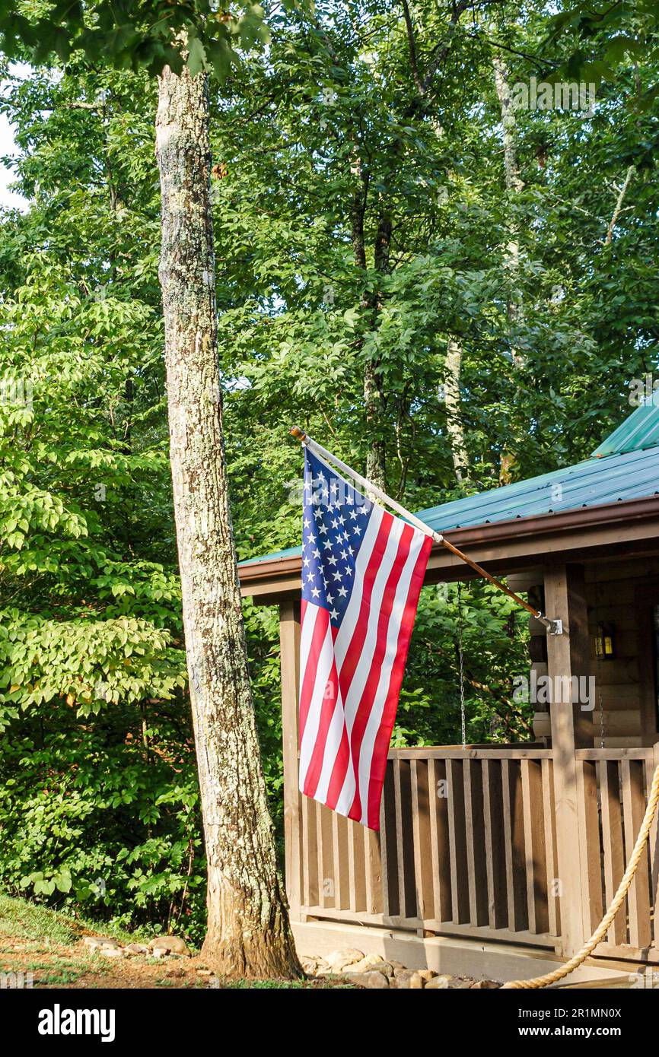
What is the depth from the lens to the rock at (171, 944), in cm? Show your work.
Opposite edges: (148, 944), (187, 946)
Physical size across the line of sight: about 29.1 cm
Size in pixels = sqrt((187 - 148)^2 + (946 - 944)^2) = 39 px
Focal length: about 1040 px
Depth = focal length * physical size / size in pixels = 1040 * 29.1 / 39 = 776.0 cm
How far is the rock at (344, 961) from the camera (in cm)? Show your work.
Opposite edges: (328, 968), (360, 951)
Physical size across the line of sight: about 25.4 cm
Size in pixels = sqrt((360 - 328)^2 + (968 - 951)^2) = 36 px
Depth = focal length * physical size / size in pixels = 1040 * 25.4 / 36 = 733.8 cm
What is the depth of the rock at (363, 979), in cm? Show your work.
Opposite edges: (342, 979), (389, 979)
Physical size across the line of sight: about 29.8 cm
Size in pixels = 389 - 342 = 47 px
Depth = focal length * physical size / size in pixels = 1040 * 29.8 / 47 = 659.4 cm
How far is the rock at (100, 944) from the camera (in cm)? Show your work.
Opposite edges: (83, 941), (121, 947)
Physical size across the line of sight: about 27.5 cm
Size in pixels = sqrt((121 - 83)^2 + (947 - 941)^2) = 38 px
Depth = focal length * physical size / size in pixels = 1040 * 27.5 / 38 = 752.6 cm
